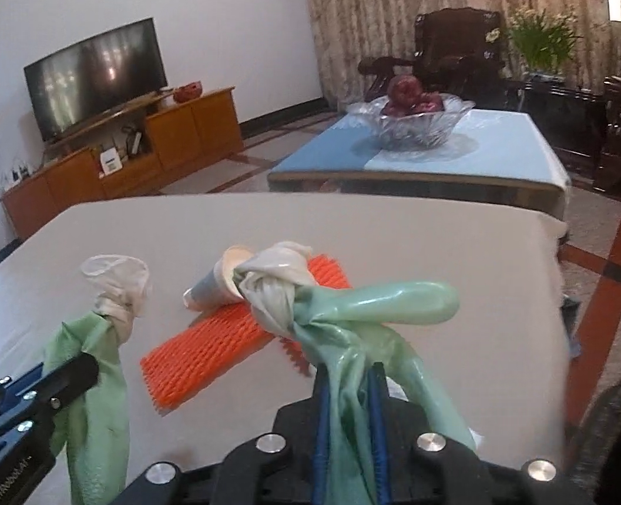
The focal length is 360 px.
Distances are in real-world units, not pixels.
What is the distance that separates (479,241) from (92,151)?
2.795m

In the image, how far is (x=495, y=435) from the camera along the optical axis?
197mm

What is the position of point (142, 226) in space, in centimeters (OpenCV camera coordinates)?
(-32.7, -5.4, 64.9)

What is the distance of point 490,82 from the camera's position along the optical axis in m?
2.036

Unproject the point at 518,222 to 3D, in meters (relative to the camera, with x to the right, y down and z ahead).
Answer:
(0.265, -0.043, 0.408)

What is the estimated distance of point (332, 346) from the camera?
12.4 centimetres

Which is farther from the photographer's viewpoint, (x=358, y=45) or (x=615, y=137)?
(x=358, y=45)

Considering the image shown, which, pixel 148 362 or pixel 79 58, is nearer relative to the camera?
pixel 148 362

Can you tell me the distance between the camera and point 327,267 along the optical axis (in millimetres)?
343

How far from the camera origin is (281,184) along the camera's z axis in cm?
74.9

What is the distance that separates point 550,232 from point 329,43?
12.586ft

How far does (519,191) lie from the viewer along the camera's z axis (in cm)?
53.5

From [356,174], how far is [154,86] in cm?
271.6

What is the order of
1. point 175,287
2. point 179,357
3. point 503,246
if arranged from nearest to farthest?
point 179,357, point 503,246, point 175,287

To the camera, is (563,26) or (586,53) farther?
(586,53)

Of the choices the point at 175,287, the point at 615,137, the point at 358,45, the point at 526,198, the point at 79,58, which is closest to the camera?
the point at 175,287

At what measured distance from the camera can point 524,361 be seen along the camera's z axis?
24.0 cm

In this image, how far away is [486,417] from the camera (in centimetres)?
21.1

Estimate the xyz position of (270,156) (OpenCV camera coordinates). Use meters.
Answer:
(-0.326, -0.767, 2.802)

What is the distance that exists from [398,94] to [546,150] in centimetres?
33.9

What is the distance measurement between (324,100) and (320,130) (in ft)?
3.343

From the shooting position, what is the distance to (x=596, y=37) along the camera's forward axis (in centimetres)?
152.0

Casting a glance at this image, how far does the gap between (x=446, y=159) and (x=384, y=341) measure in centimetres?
59.5
